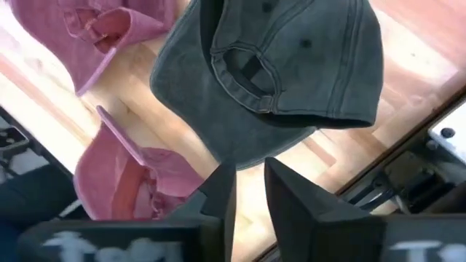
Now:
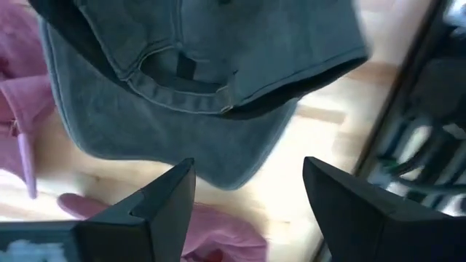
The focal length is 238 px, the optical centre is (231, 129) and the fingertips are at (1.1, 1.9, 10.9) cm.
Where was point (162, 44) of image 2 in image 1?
[245, 45]
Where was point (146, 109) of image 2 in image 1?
[207, 81]
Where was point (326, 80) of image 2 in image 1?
[339, 125]
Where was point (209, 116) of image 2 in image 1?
[246, 110]
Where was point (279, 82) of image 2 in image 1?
[311, 112]
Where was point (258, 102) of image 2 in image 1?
[288, 117]
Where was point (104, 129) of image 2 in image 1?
[172, 77]
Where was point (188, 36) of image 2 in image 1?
[269, 51]
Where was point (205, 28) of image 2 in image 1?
[280, 52]
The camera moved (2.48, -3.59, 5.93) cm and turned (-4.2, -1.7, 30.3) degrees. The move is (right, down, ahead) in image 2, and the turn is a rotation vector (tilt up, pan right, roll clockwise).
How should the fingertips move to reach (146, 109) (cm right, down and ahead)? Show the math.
Same point in image 1: (207, 81)
Lens distortion: small
Without the rotation = (207, 81) rotated by (4.2, 1.7, -30.3) degrees = (188, 81)
Parallax in x = 188 - 146 = 42 px
Pixels from centre = 188 - 231 = -43 px
Depth = (focal length * move right - pixels from centre * move ahead) / parallax = (238 * 2.48 - (-43) * 5.93) / 42 = (590.24 - (-254.99)) / 42 = 845.23 / 42 = 20.1 cm
Right of the camera = (x - centre x) * depth / focal length = (146 - 231) * 20.1 / 238 = -7.2 cm
Down from the camera = (y - centre y) * depth / focal length = (109 - 129) * 20.1 / 238 = -1.7 cm
Offset = (right, down, depth) - fingertips = (-7.2, -1.7, 20.1) - (1.1, 1.9, 10.9) = (-8.3, -3.6, 9.2) cm
If I closed now, would that point be between the fingertips? no
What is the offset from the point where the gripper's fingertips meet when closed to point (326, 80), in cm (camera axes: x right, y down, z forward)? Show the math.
Same point in image 1: (339, 125)
Lens distortion: small
Without the rotation = (339, 125) rotated by (4.2, 1.7, -30.3) degrees = (327, 51)
Parallax in y = 51 - 80 = -29 px
Pixels from centre = 51 - 129 = -78 px
Depth = (focal length * move down - pixels from centre * move ahead) / parallax = (238 * (-3.59) - (-78) * 5.93) / (-29) = (-854.42 - (-462.54)) / (-29) = -391.88 / (-29) = 13.5 cm
Right of the camera = (x - centre x) * depth / focal length = (326 - 231) * 13.5 / 238 = 5.4 cm
Down from the camera = (y - centre y) * depth / focal length = (80 - 129) * 13.5 / 238 = -2.8 cm
Offset = (right, down, depth) - fingertips = (5.4, -2.8, 13.5) - (1.1, 1.9, 10.9) = (4.3, -4.7, 2.6) cm
If I closed now, would that point be between the fingertips? no
